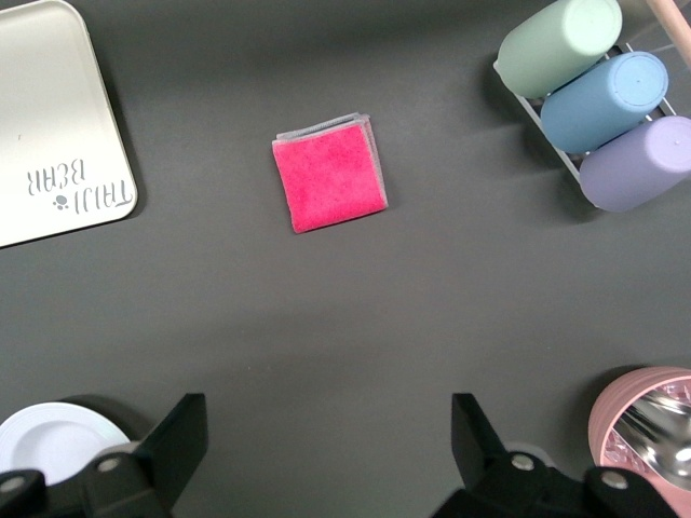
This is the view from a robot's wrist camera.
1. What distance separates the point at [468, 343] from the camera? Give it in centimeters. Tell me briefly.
In this image, the depth of the point at [468, 343] is roughly 55 cm.
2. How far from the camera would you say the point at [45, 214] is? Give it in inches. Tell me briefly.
The distance between the lens and the point at [45, 214] is 21 in.
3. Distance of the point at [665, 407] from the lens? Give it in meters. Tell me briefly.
The camera is separated from the point at [665, 407] by 0.51 m.
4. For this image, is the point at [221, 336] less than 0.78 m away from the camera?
Yes.
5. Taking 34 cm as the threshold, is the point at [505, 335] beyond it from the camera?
Yes.
